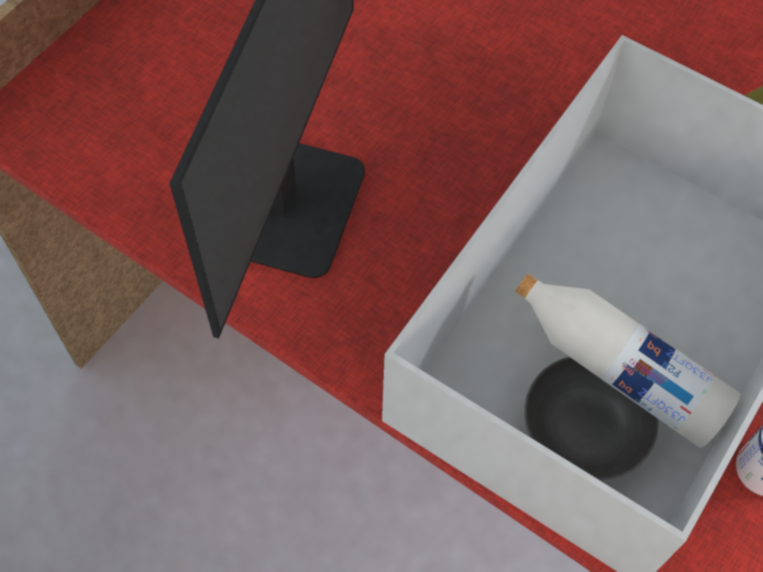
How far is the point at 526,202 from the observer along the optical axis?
5.036 feet

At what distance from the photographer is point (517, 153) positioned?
5.615 feet

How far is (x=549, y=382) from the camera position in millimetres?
1495

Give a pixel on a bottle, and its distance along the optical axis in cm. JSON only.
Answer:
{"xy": [632, 359], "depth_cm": 139.2}

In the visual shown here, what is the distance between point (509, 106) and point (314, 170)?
337mm

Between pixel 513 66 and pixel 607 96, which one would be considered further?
pixel 513 66

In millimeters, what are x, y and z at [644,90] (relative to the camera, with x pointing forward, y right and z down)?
(1592, 383, -284)

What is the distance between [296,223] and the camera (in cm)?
163.4

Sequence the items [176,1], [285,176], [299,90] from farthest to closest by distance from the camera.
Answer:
[176,1] → [285,176] → [299,90]

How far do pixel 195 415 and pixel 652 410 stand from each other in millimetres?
1312

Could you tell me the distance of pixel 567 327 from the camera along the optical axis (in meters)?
1.408

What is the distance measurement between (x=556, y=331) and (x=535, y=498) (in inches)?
8.49

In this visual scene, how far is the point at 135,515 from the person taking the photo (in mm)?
2352

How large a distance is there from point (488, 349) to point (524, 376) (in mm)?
64

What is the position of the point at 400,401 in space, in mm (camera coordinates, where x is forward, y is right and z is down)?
(1396, 25, 148)

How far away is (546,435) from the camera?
147.7 centimetres

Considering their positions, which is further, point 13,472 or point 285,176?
point 13,472

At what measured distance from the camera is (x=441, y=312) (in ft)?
4.678
